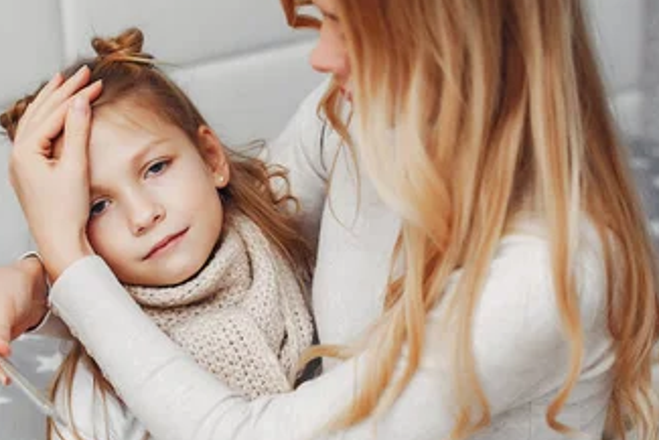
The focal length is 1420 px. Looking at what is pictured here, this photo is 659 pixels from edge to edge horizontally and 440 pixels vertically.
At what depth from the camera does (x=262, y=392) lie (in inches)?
49.4

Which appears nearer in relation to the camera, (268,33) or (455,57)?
(455,57)

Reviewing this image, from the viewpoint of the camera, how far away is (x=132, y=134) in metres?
1.26

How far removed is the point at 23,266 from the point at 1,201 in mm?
621

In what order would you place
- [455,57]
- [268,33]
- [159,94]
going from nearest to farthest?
[455,57], [159,94], [268,33]

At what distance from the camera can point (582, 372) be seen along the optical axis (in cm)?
122

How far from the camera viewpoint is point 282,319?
1315 mm

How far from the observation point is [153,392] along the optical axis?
115 cm

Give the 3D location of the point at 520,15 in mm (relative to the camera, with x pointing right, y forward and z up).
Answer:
(150, 1119, 161)

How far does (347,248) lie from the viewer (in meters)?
1.30

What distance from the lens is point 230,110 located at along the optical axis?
2.12m

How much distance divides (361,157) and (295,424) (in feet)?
0.73

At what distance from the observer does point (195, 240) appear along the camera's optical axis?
50.1 inches

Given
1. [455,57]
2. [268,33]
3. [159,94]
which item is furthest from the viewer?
[268,33]

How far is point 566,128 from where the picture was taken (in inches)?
44.8

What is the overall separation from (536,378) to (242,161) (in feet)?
1.42

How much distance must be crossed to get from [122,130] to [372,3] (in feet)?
0.91

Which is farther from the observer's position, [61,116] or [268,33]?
[268,33]

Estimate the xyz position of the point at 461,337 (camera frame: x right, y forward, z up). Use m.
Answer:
(0.10, 1.10, -0.09)

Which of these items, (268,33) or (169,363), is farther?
(268,33)

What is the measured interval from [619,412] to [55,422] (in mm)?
528

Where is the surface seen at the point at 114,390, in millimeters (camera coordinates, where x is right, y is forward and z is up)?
(-193, 1274, -153)

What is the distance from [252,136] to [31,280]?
866 millimetres
